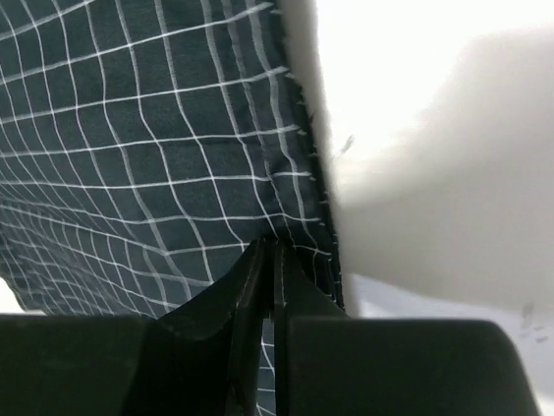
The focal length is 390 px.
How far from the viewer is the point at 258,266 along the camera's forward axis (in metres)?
0.121

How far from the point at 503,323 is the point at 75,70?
0.179 meters

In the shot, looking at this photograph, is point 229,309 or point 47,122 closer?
point 229,309

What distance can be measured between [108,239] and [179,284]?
0.174 feet

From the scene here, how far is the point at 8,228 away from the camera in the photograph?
0.310 metres

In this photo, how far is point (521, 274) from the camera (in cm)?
9.9

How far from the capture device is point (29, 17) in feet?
0.507

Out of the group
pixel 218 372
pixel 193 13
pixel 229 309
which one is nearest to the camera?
pixel 218 372

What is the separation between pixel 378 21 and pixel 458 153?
37mm

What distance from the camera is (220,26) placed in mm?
110

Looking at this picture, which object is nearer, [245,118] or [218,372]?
[218,372]

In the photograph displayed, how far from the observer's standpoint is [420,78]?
0.089 metres

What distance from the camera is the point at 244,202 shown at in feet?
0.453

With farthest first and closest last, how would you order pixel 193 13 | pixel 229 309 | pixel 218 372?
pixel 193 13 → pixel 229 309 → pixel 218 372

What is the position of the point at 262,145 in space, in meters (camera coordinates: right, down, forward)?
(-0.004, -0.020, 0.122)

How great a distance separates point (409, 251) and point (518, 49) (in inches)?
2.30

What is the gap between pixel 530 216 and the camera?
3.56 inches

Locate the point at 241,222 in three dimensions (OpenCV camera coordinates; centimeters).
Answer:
(-1.3, 0.5, 14.5)

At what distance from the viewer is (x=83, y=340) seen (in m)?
0.033

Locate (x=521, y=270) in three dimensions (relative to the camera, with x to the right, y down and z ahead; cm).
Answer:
(6.4, 1.6, 9.8)

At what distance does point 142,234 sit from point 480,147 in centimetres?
15.2

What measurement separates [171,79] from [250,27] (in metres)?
0.038

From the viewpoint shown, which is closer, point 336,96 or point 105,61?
point 336,96
